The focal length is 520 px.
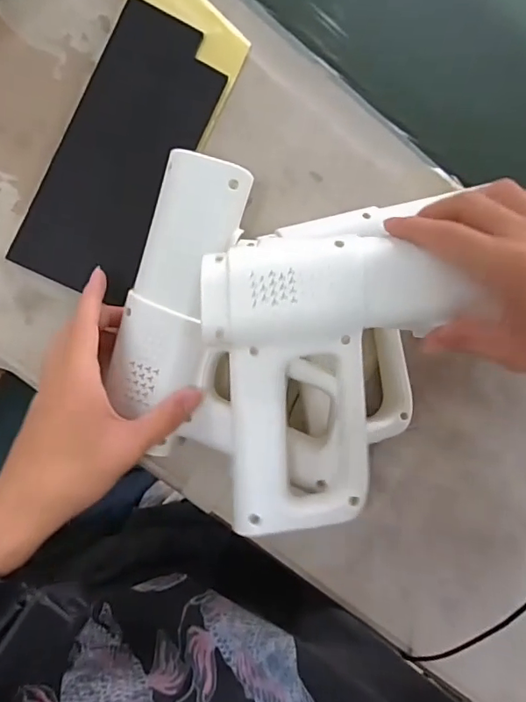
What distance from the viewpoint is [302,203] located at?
0.42 meters

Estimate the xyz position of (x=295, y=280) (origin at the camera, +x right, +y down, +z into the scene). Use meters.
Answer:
(0.020, -0.043, 0.317)

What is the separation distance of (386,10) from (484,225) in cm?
30.5

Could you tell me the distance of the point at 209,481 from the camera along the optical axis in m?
0.41

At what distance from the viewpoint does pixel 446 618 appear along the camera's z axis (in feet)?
1.44

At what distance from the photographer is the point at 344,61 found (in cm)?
50.0

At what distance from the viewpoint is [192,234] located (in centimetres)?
35.7

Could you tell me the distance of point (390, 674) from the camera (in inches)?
13.80

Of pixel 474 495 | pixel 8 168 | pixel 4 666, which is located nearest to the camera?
pixel 4 666

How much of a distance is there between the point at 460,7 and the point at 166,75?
10.84 inches

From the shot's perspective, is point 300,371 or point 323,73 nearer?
point 300,371

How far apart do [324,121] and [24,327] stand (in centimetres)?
28.8

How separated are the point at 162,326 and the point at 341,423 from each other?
13.9 centimetres

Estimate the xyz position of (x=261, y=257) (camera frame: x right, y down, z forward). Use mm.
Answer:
(-1, -58, 321)

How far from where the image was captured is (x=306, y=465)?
35.2 cm

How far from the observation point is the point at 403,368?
411 mm

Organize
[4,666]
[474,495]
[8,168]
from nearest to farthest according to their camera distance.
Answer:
[4,666] < [8,168] < [474,495]

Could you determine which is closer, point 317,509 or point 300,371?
point 317,509

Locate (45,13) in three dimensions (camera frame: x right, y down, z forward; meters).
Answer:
(-0.165, -0.255, 0.391)

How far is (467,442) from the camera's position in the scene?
455mm

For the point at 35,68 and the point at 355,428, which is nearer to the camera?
the point at 355,428

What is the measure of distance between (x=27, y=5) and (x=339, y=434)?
392 mm

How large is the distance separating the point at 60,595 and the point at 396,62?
0.52 m
